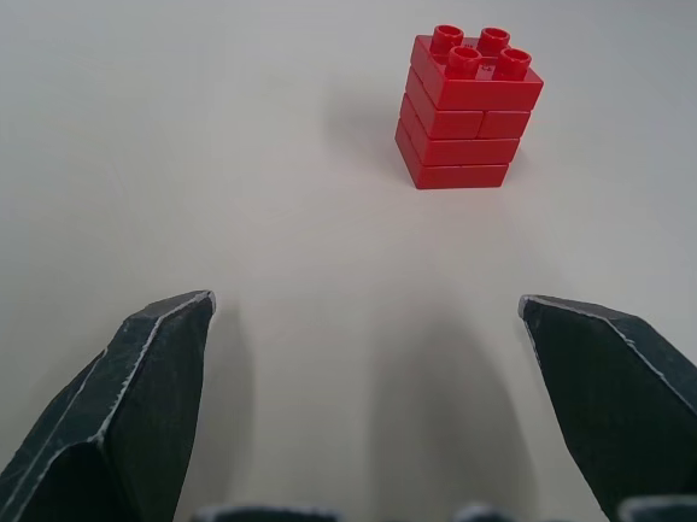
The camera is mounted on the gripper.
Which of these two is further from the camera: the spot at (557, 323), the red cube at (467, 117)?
I think the red cube at (467, 117).
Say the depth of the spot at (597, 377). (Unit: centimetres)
It's roughly 7.6 centimetres from the lens.
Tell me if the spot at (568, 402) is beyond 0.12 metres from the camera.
No.
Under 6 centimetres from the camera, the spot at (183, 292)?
No.
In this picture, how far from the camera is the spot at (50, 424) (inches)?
Looks like 2.2 inches.
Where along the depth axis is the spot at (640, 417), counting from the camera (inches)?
About 2.6 inches.
